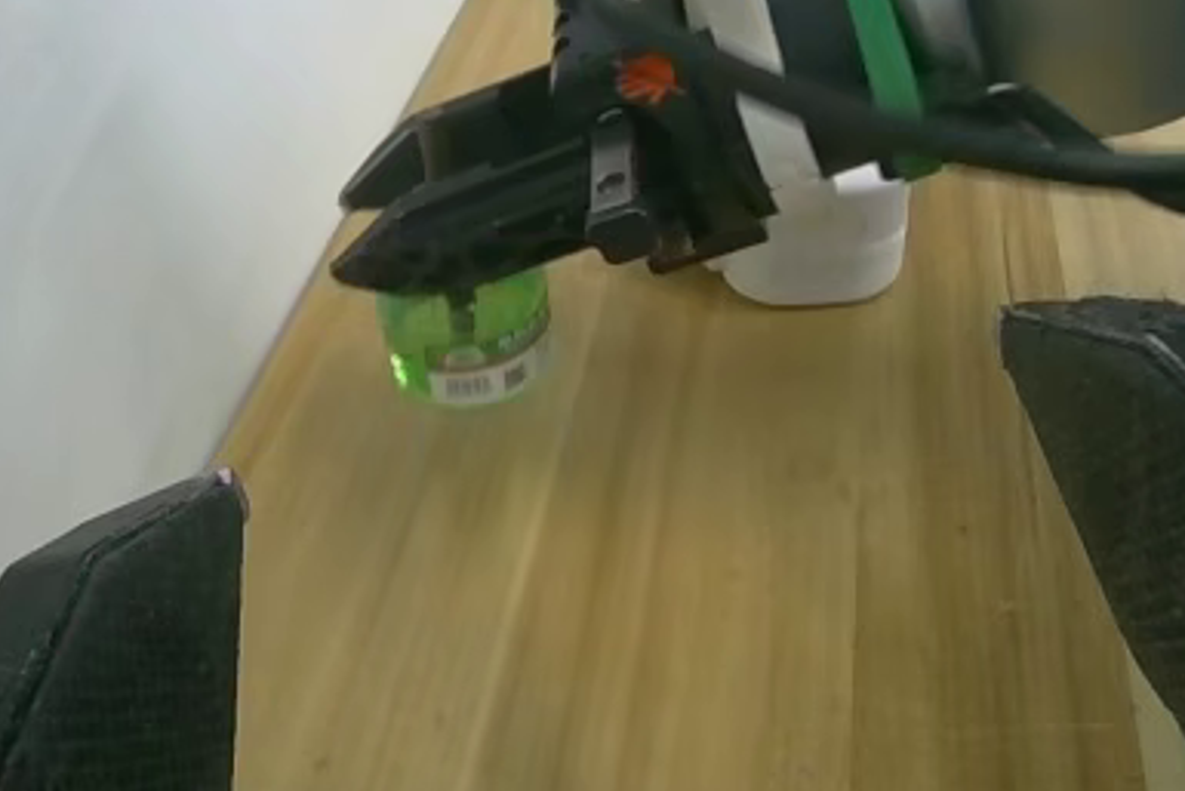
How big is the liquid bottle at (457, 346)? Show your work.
Actual size ≈ 4.3 cm
Opposite edges: (389, 357), (547, 332)
Size in pixels = √((547 − 389)² + (357 − 332)²) = 160 px
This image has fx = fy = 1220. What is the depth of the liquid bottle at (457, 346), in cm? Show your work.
Depth = focal length × actual size ÷ size in pixels = 1220 × 4.3 ÷ 160 = 32.8 cm
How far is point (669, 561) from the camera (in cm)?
29.3
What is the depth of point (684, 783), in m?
0.25
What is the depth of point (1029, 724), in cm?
26.4
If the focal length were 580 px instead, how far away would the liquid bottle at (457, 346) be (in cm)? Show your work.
Depth = focal length × actual size ÷ size in pixels = 580 × 4.3 ÷ 160 = 15.6 cm
